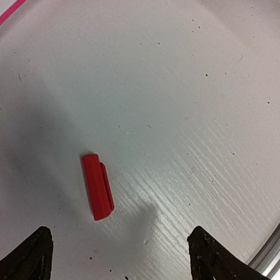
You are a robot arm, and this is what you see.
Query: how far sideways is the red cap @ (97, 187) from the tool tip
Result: 1.6 centimeters to the left
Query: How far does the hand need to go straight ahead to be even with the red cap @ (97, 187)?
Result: 3.4 centimeters
